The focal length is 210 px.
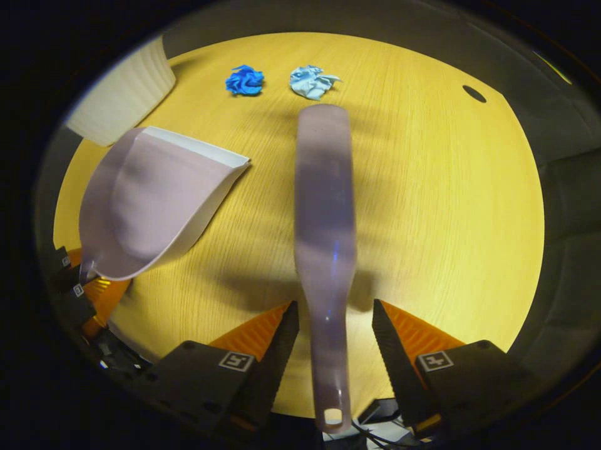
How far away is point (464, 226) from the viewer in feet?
0.506

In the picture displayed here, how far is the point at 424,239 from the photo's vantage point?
157 millimetres

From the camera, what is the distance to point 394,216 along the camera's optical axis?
0.164 meters

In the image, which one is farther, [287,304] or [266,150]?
[266,150]

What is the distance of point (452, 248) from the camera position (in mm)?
153

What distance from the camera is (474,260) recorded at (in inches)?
5.81

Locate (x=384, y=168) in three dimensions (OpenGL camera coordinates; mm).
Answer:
(77, 62, -171)

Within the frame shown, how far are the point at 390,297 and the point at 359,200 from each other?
0.103 metres

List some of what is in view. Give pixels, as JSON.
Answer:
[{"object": "dustpan", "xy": [143, 200]}, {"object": "matching broom", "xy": [325, 206]}]

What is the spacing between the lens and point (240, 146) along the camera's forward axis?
18.9 cm

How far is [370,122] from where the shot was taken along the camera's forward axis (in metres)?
0.180

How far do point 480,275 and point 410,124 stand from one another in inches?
8.31

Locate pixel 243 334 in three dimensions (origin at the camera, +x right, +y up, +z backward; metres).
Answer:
(-0.034, -0.068, -0.094)

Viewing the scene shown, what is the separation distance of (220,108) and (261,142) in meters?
0.102

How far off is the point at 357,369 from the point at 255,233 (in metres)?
0.181

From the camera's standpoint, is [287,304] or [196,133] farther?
[196,133]

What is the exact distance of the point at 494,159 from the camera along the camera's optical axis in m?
0.159
